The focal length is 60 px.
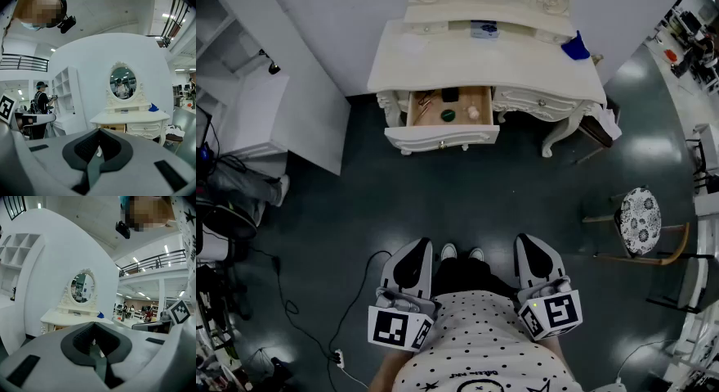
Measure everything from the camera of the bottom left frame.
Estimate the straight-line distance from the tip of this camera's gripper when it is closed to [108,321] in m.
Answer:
0.918

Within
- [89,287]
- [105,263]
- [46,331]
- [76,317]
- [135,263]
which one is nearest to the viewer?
[46,331]

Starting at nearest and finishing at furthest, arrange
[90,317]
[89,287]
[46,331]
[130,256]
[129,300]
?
[46,331]
[90,317]
[89,287]
[130,256]
[129,300]

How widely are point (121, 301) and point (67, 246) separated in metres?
6.429

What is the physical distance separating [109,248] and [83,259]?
5234 mm

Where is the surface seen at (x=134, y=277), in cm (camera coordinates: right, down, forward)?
(206.8, -92.5, 297.9)

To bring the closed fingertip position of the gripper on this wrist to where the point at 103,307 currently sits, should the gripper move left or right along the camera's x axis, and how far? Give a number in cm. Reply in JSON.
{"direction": "right", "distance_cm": 12.5}

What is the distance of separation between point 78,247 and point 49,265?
0.685 meters

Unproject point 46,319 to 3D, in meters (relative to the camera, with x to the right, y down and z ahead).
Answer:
(-0.539, 0.267, 0.451)

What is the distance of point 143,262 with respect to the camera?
3.176 m

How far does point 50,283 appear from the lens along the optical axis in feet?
2.524

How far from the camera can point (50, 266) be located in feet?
2.470

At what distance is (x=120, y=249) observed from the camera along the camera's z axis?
4279mm

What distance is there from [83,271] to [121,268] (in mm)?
4166

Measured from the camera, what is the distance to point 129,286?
14.671 feet

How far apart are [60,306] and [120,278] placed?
4151 mm

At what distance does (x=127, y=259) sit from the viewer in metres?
4.821

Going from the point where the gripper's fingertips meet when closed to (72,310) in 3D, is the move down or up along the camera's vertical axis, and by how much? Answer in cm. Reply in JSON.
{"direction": "down", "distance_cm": 21.9}

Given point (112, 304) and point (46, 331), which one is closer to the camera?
point (46, 331)

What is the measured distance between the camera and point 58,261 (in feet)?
2.673

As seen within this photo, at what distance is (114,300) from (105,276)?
2.188ft

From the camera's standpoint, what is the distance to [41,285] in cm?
69.9

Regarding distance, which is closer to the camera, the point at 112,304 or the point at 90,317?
the point at 90,317

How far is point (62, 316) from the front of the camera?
655 mm

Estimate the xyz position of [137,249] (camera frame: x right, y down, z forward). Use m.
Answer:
(3.263, -3.538, 3.507)

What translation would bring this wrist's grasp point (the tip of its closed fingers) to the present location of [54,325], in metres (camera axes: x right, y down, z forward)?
(-0.471, 0.287, 0.374)
